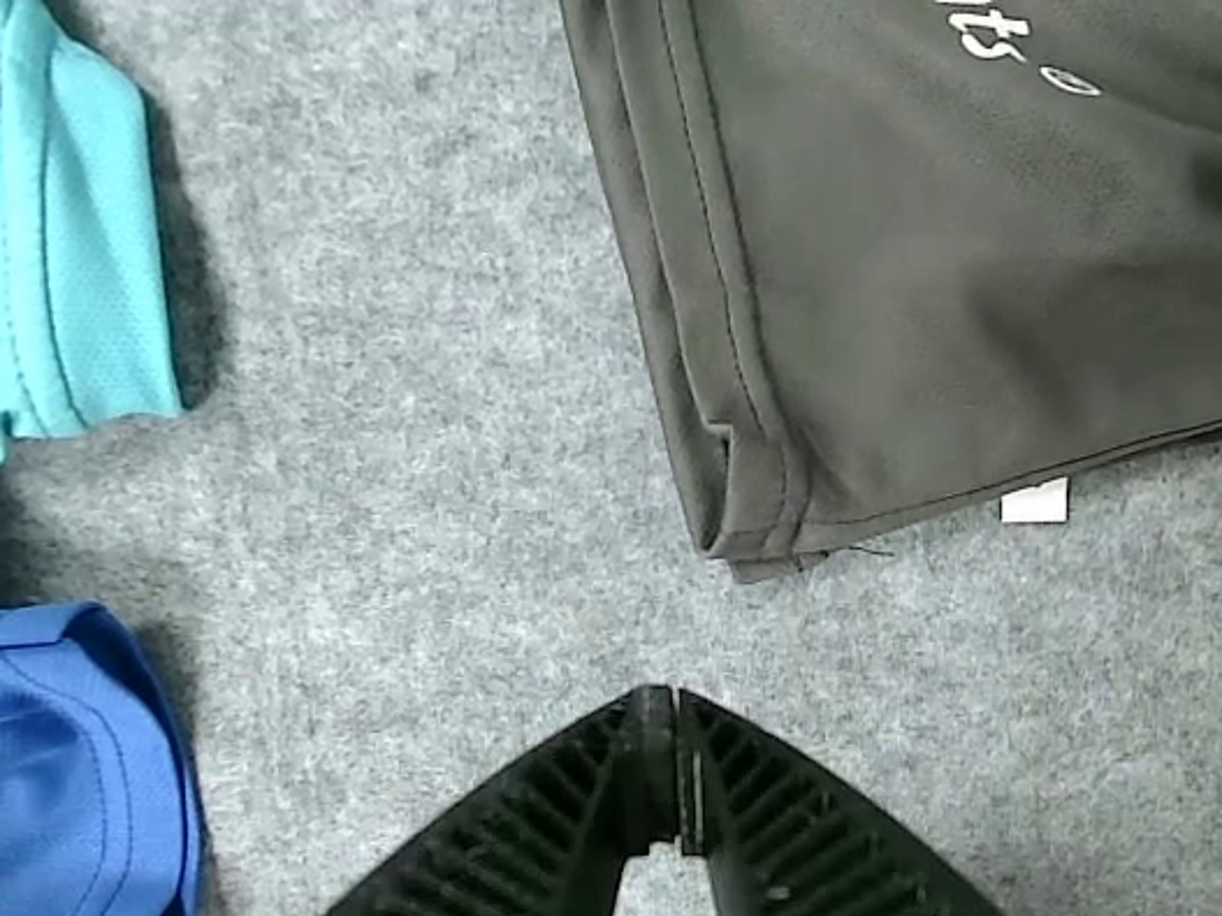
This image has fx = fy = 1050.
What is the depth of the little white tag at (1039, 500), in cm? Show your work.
True size ≈ 1.4 cm
Endpoints: (1000, 500), (1067, 500)
Size in the image = 1067 - 1000 = 67 px
Distance = focal length × true size / size in the image = 1050 × 1.4 / 67 = 21.9 cm
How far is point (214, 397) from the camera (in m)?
0.225
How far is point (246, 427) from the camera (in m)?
0.226
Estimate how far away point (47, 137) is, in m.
0.198
